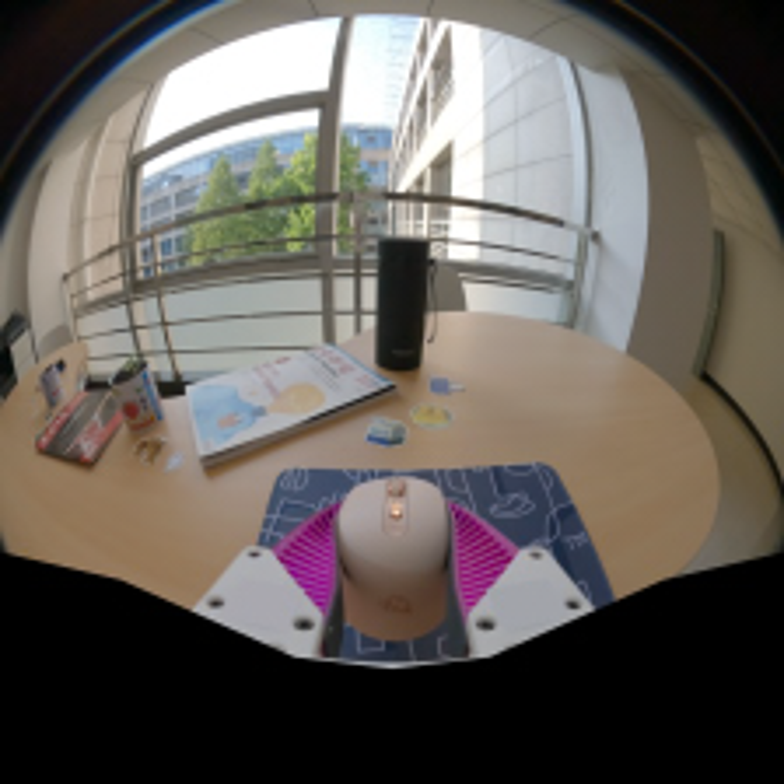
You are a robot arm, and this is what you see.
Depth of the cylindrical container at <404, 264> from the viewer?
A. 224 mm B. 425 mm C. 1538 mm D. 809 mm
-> B.
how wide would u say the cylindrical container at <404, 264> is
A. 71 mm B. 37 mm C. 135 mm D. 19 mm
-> A.
